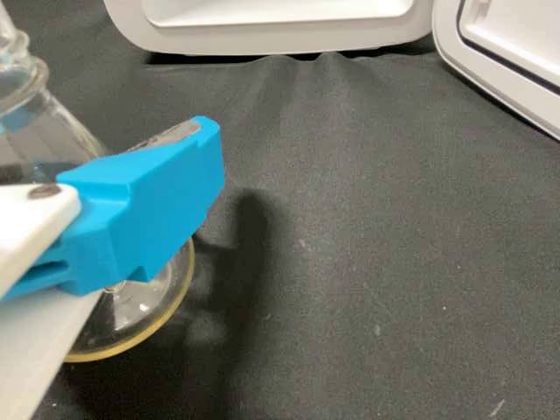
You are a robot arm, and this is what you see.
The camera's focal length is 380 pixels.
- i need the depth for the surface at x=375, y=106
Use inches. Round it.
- Somewhere near 11 in.
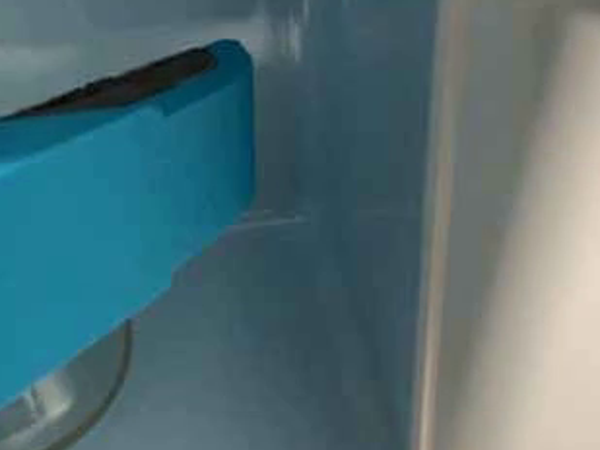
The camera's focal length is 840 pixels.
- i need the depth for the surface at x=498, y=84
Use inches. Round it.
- Somewhere near 5 in.
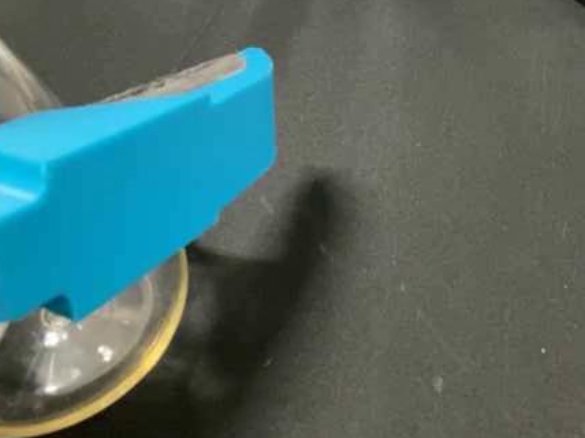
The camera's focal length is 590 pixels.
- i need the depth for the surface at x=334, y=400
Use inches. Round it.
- Somewhere near 6 in.
